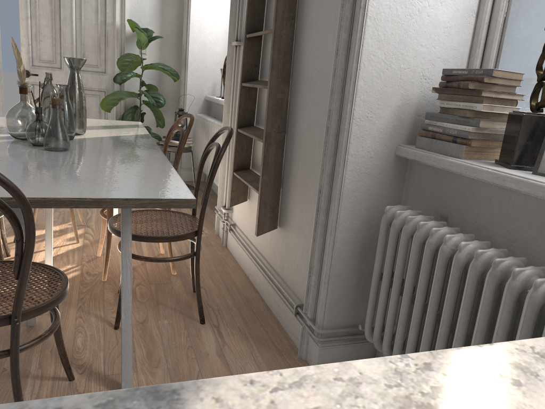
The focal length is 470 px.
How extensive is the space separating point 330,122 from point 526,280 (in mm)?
902

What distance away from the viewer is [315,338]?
6.26ft

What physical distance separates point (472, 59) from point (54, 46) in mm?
4678

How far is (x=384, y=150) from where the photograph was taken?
5.83ft

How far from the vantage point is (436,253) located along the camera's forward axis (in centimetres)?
146

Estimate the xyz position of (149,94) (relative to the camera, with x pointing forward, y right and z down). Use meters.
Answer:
(4.79, -1.24, -1.16)

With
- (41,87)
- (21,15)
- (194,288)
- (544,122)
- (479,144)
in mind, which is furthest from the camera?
(21,15)

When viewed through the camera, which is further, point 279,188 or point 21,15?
point 21,15

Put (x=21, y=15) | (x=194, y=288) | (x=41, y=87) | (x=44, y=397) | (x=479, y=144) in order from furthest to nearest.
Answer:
(x=21, y=15), (x=194, y=288), (x=41, y=87), (x=44, y=397), (x=479, y=144)

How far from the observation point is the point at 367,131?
68.1 inches

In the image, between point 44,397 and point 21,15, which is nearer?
point 44,397

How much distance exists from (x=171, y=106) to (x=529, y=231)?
15.2 feet

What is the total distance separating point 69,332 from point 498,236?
1.76m

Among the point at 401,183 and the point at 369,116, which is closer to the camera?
the point at 369,116

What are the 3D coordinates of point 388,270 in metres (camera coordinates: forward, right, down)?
(1.65, 0.40, 0.22)

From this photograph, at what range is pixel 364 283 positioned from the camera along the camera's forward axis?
1.91 metres

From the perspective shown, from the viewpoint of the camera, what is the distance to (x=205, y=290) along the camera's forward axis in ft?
8.53

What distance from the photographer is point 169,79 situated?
528 centimetres

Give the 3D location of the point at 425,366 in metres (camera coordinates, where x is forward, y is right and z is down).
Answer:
(0.33, 0.11, 0.11)

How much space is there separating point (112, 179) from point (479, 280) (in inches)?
45.7

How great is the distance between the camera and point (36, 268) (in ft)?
5.30

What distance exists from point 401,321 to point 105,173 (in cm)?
112

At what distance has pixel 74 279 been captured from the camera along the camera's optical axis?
101 inches
